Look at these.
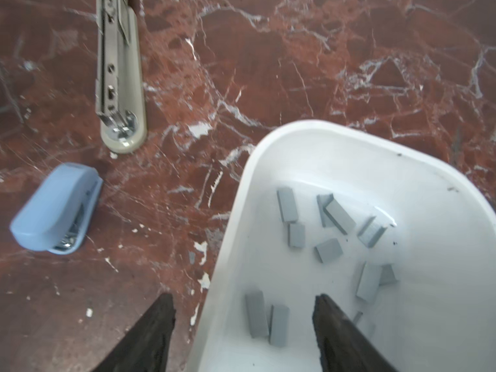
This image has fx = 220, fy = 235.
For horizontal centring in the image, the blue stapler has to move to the right.
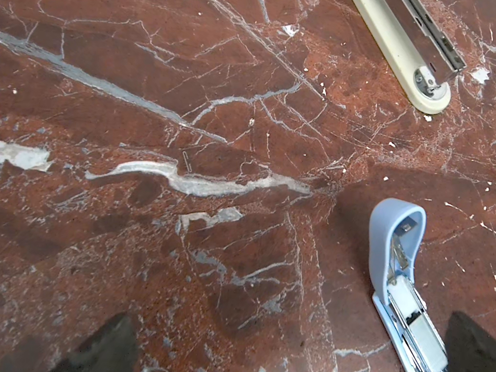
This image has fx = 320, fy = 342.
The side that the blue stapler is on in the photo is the right.
